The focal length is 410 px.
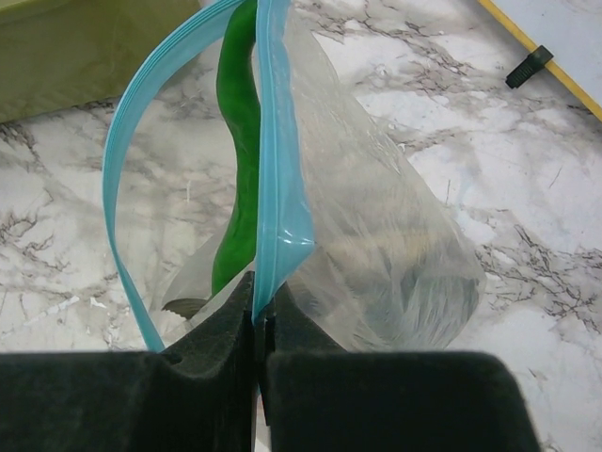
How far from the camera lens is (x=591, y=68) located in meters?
0.304

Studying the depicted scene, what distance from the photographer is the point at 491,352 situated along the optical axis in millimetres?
323

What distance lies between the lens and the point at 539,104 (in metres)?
0.341

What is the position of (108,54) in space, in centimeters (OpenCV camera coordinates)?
(-14.1, -12.5, 29.0)

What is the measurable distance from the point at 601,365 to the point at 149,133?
422 millimetres

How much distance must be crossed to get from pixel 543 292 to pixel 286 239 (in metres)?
0.285

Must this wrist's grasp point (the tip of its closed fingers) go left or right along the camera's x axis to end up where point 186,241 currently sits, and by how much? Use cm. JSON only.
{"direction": "left", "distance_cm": 8.9}

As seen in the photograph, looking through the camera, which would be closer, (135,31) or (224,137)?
(135,31)

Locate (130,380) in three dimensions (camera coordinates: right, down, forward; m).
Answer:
(-0.014, 0.012, 0.032)

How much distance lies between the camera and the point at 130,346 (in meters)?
0.357

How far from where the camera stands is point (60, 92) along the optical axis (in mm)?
336

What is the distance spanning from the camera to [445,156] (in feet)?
1.132

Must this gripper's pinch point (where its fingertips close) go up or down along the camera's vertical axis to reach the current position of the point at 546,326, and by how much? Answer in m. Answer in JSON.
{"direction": "down", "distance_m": 0.058}

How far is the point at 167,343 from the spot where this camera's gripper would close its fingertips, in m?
0.239

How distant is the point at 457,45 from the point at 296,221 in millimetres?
311

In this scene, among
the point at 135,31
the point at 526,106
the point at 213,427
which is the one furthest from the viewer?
the point at 526,106

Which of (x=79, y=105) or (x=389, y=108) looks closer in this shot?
(x=389, y=108)

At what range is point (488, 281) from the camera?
0.329 meters

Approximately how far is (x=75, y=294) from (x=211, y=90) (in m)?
0.228

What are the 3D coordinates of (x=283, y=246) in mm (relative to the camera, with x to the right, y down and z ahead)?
(-5, 6, 119)

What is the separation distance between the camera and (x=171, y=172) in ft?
1.218

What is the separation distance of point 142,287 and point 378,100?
0.267m

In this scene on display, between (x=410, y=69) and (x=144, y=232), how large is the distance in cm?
27.7

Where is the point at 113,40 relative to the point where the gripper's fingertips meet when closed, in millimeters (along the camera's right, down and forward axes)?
(-117, -149, 128)

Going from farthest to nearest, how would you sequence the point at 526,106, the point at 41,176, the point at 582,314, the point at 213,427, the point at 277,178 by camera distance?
the point at 41,176 > the point at 526,106 > the point at 582,314 > the point at 277,178 > the point at 213,427

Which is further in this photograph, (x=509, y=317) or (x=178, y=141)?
(x=178, y=141)

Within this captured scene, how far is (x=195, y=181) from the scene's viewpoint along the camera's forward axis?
368mm
